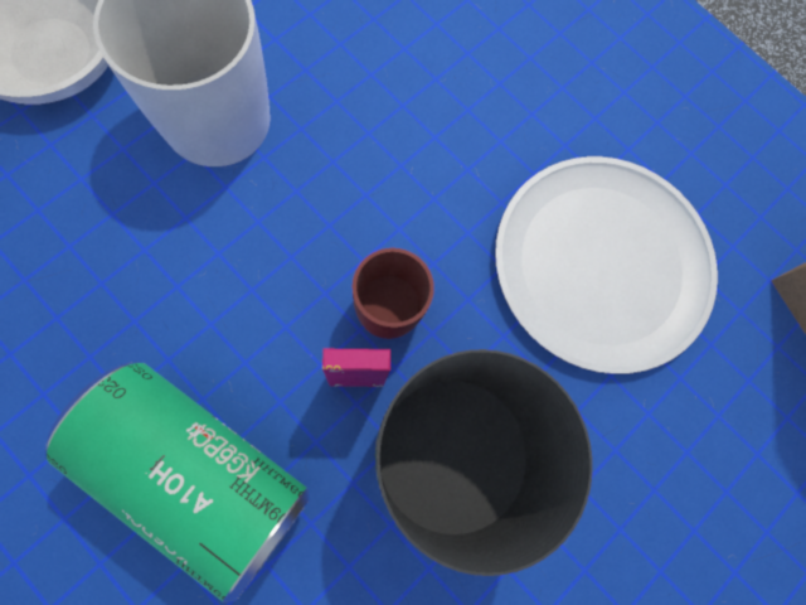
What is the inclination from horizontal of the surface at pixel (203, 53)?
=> Around 85 degrees.
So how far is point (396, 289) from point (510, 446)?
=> Around 12 centimeters.
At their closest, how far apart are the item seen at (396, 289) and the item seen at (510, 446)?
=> Around 3 centimeters.
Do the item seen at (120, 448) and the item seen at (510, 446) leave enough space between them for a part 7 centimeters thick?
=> Nope.
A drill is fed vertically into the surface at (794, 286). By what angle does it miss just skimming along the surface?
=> Around 0 degrees.
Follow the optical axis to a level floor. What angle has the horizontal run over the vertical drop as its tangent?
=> Around 15 degrees.
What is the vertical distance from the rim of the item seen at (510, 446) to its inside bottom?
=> Around 9 centimeters.
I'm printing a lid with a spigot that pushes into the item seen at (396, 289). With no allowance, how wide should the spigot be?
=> Around 4 centimeters.
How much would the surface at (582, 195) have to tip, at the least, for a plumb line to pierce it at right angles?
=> Around 0 degrees.
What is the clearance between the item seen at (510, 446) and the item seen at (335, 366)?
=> Around 1 centimeter.
